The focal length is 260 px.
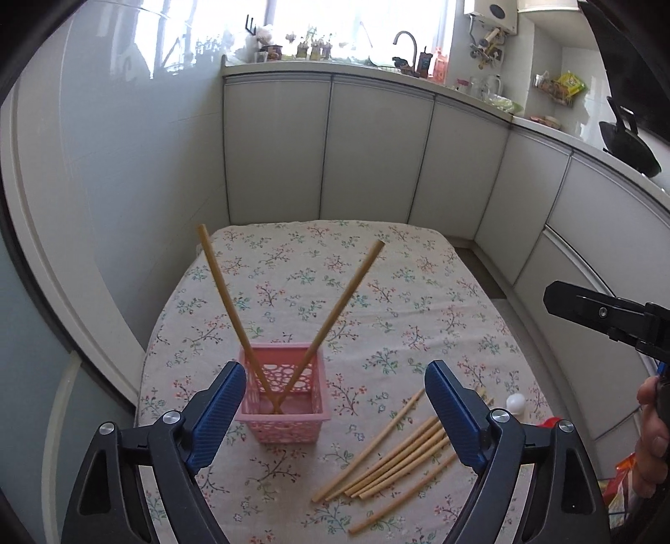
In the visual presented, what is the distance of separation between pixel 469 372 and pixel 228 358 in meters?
0.354

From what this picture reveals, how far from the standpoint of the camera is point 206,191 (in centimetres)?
75.4

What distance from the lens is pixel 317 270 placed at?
48.9cm

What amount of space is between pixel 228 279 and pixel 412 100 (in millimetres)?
916

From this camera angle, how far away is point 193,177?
63.4 cm

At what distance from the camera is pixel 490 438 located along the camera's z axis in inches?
2.45

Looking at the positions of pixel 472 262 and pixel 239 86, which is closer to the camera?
pixel 239 86

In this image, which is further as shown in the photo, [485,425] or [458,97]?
[458,97]

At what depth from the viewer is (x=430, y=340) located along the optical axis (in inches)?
15.32

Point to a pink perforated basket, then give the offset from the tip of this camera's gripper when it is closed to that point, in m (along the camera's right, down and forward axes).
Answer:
[281, 423], offset (-0.045, 0.071, 0.060)

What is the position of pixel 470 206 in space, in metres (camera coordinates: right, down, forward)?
(0.652, -0.423, 1.085)

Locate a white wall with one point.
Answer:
[126,168]

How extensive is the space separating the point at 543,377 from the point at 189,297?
1.114m

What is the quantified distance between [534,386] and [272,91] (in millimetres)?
1122

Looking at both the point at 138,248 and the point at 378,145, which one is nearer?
the point at 138,248

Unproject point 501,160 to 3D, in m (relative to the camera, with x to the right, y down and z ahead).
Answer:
(0.770, -0.625, 0.907)

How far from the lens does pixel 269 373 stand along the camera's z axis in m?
0.262

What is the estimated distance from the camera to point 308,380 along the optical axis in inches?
11.13

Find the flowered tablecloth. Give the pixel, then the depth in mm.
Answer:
(377, 293), 463 mm

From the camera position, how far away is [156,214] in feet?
1.546
